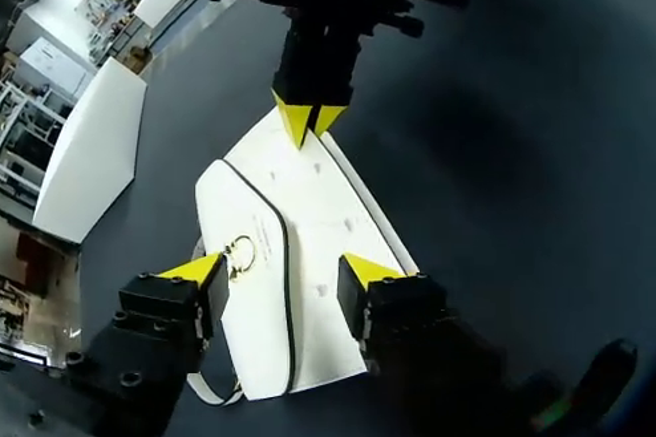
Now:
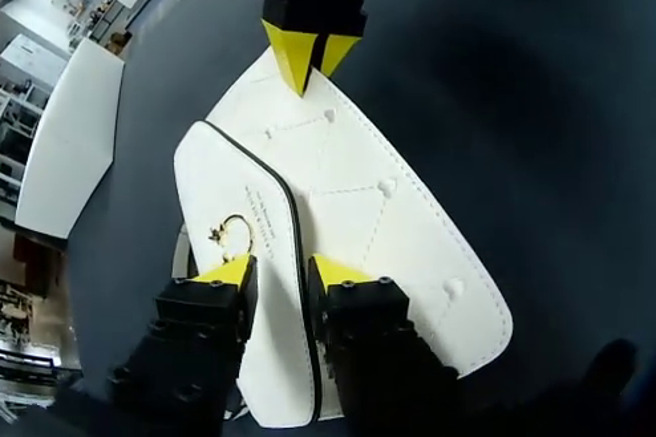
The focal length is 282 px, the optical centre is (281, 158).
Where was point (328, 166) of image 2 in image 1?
[313, 206]
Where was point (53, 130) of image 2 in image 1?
[77, 141]
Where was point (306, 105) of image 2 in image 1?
[301, 157]
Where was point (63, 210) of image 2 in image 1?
[80, 217]
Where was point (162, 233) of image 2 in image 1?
[180, 245]
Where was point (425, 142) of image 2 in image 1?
[397, 189]
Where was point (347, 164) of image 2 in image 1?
[326, 205]
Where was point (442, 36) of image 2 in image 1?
[424, 97]
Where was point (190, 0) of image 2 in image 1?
[212, 33]
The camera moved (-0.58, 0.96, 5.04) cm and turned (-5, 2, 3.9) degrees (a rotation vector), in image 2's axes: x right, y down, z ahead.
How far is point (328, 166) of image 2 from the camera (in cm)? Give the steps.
In image 1: (313, 206)
Lens distortion: small
Corrected for the turn = (313, 206) rotated by (5, -2, -3.9) degrees = (305, 179)
Parallax in x = 305 - 328 = -23 px
Pixels from centre = 305 - 281 = 24 px
Depth = (focal length · move right - pixels from centre · move ahead) / parallax = (282 · (-0.58) - 24 · 5.04) / (-23) = (-163.56 - 120.96) / (-23) = -284.52 / (-23) = 12.4 cm
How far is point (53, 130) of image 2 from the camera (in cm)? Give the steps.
In image 1: (77, 141)
Lens distortion: too large to triangulate
Depth ≈ 35.0 cm
